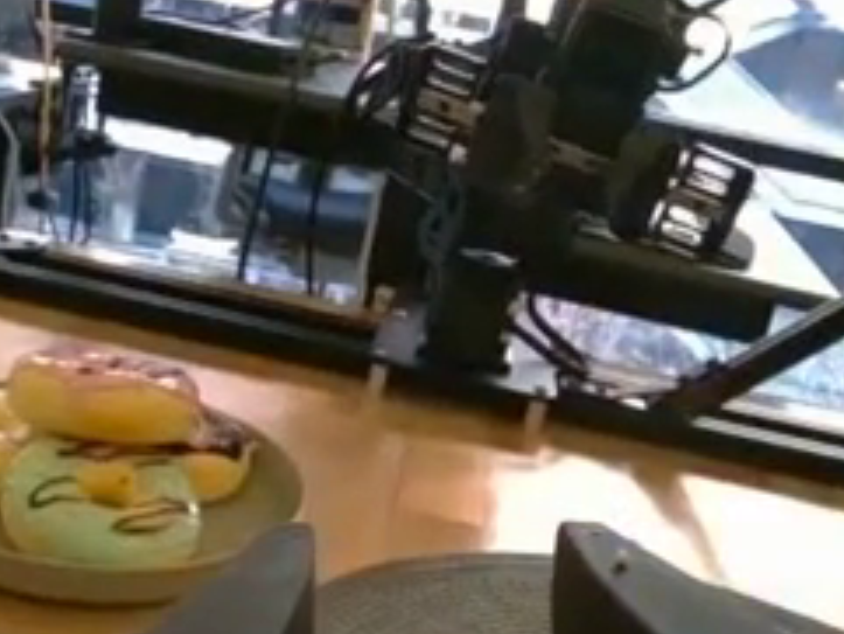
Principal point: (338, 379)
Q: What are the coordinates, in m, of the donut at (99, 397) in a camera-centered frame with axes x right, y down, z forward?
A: [-0.101, 0.007, 0.480]
